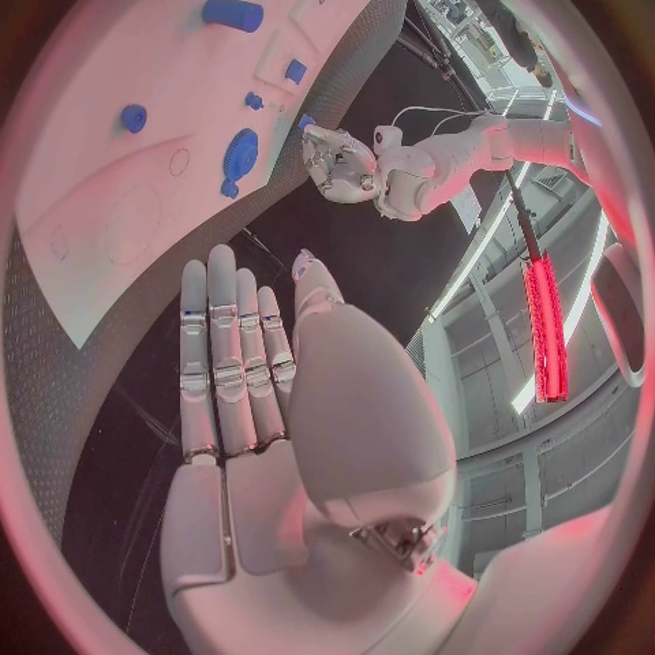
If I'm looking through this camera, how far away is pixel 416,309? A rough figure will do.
approximately 1.17 m
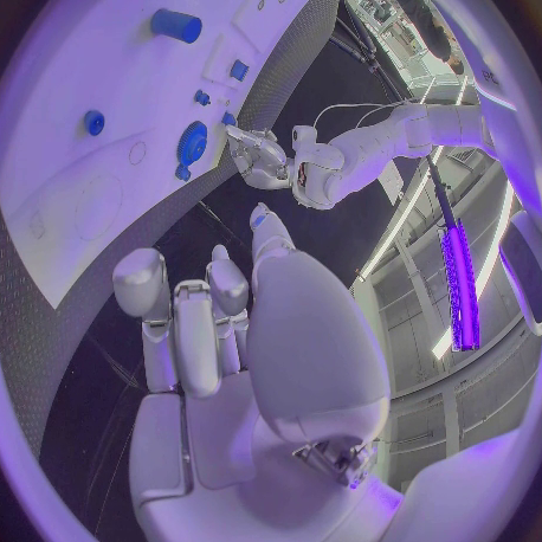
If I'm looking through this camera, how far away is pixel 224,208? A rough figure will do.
approximately 0.97 m
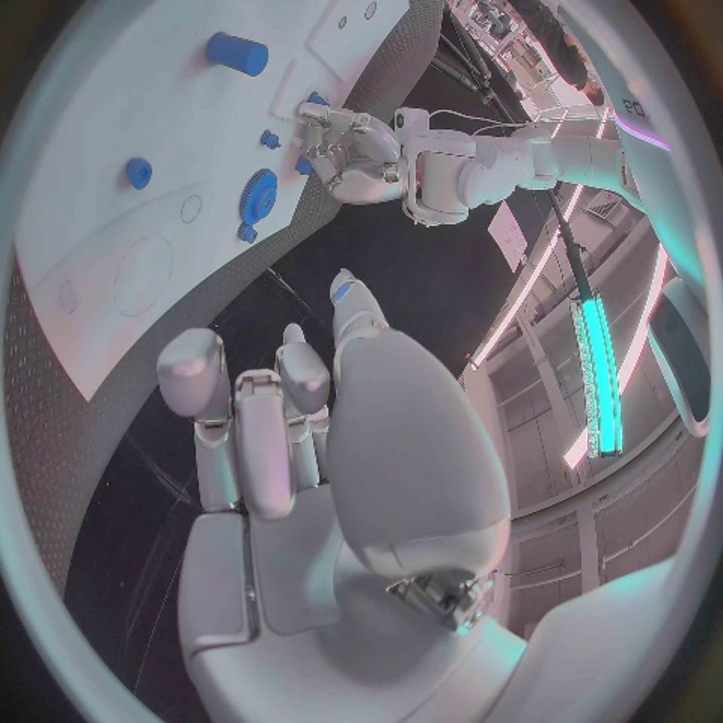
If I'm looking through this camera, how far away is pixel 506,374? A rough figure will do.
approximately 2.56 m
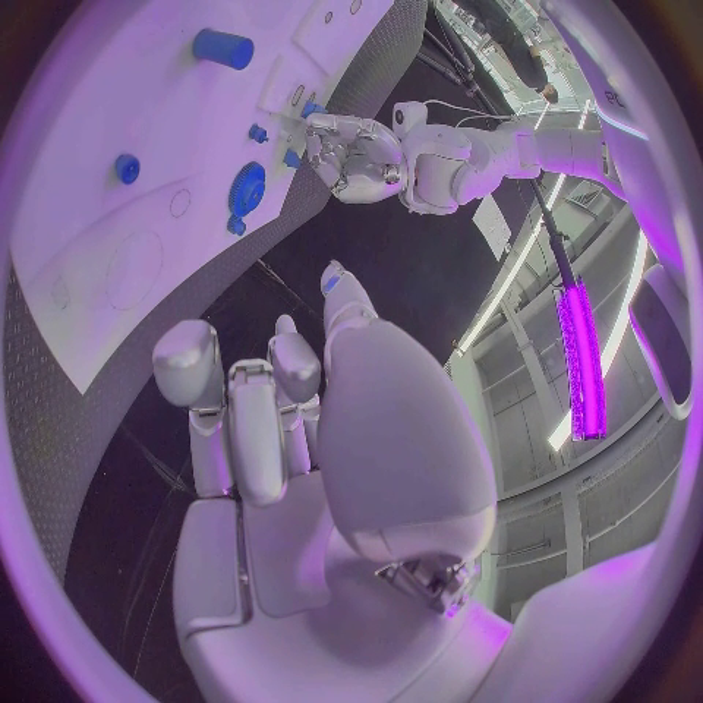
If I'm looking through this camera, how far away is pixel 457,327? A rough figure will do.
approximately 1.15 m
